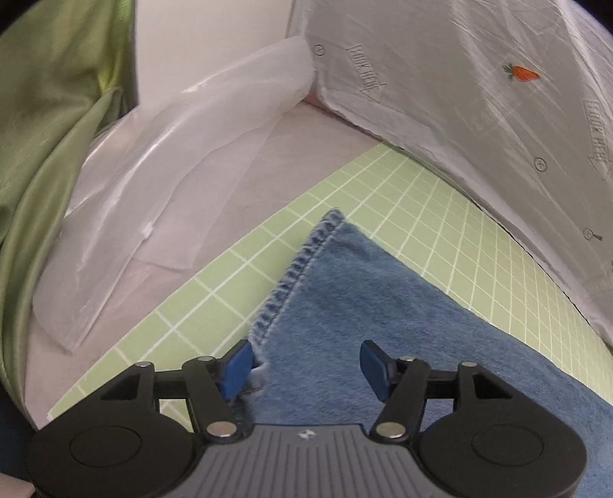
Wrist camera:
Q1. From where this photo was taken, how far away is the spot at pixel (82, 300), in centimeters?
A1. Around 19.8 centimeters.

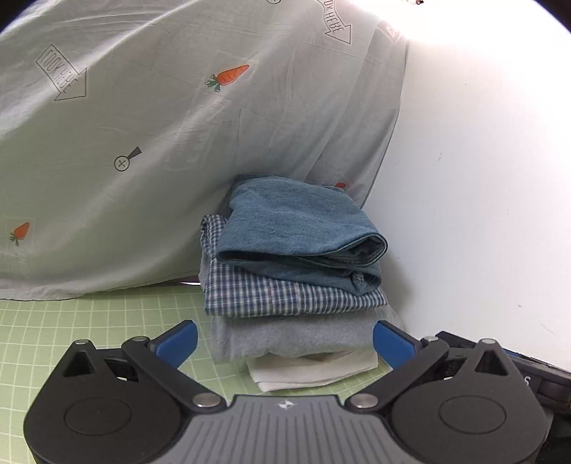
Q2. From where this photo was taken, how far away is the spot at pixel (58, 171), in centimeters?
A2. Around 31.2 centimeters.

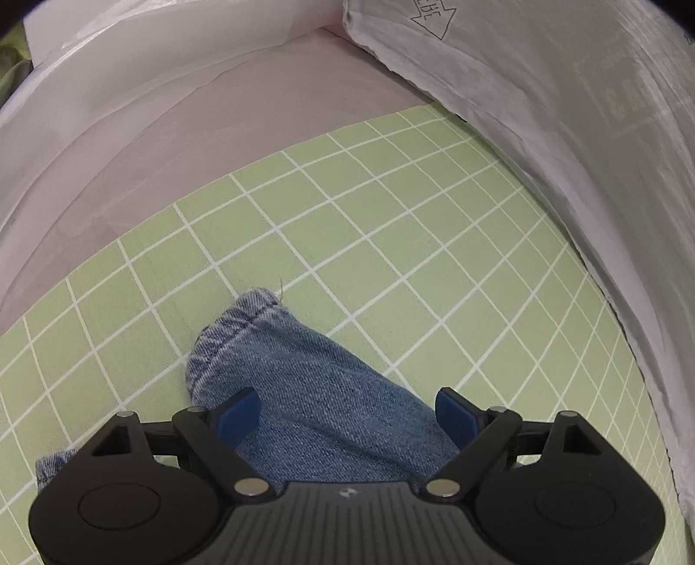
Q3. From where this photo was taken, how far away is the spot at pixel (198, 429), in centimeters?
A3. Around 8.4 centimeters.

